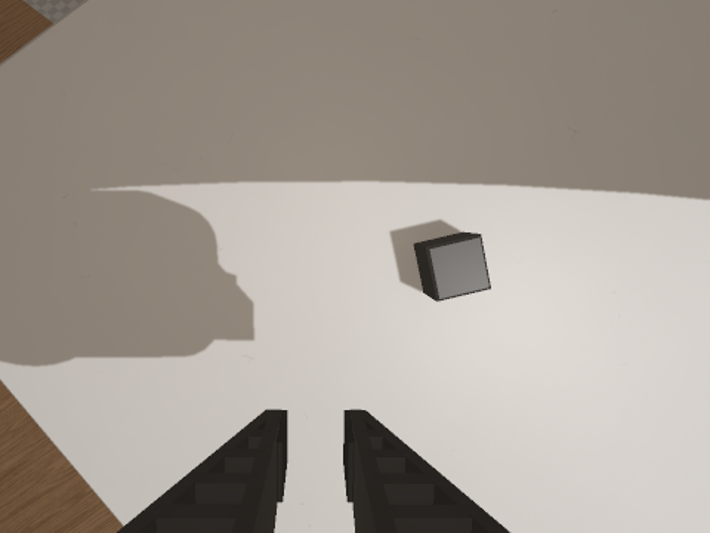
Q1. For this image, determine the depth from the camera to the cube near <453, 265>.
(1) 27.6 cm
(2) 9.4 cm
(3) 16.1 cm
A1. (3)

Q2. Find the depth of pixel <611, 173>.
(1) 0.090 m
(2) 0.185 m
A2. (2)

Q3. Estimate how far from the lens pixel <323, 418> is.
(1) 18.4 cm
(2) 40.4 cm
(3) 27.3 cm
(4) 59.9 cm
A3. (1)

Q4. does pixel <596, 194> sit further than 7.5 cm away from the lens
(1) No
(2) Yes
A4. (2)

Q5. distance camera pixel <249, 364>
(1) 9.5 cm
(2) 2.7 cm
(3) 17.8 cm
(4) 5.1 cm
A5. (3)

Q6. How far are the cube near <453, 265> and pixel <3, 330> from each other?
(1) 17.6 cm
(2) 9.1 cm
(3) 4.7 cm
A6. (1)

